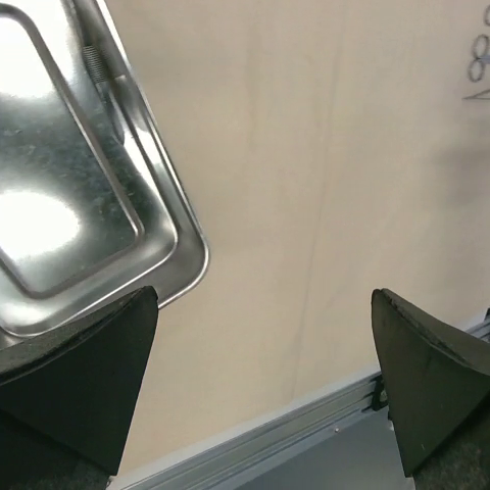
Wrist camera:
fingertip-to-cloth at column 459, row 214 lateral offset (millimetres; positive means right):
can't see any cloth
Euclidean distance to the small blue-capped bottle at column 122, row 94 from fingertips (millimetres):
not in view
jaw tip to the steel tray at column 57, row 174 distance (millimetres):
198
